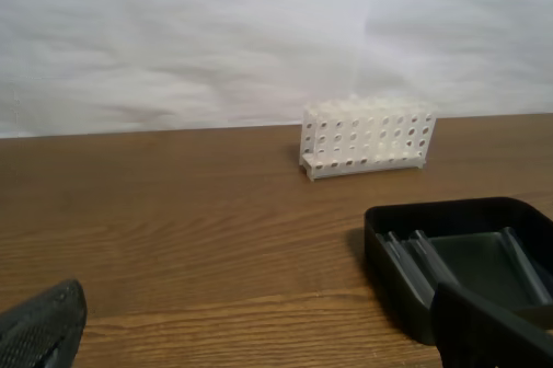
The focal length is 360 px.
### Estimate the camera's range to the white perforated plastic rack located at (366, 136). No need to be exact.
~47 cm

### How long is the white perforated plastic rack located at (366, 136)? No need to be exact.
~18 cm

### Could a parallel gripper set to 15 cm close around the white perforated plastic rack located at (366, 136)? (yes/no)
yes

